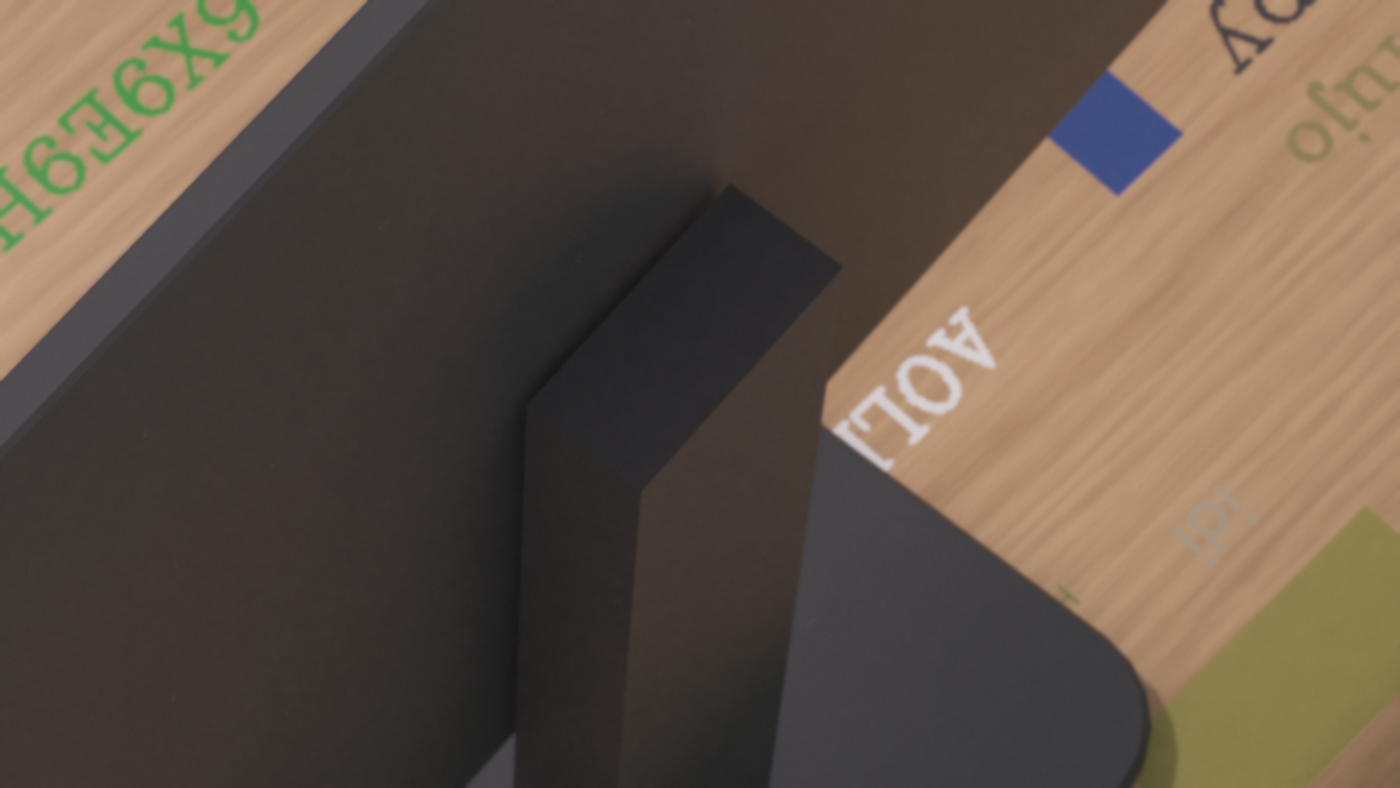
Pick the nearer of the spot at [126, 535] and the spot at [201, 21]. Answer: The spot at [126, 535]
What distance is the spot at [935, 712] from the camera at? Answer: Around 4.2 ft
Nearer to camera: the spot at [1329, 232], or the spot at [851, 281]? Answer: The spot at [851, 281]
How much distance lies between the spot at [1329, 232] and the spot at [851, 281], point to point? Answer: Around 0.7 ft
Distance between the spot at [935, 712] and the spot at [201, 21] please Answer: Around 0.8 ft
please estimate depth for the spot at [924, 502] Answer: Around 4.3 ft
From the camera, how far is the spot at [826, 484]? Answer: Around 4.3 ft
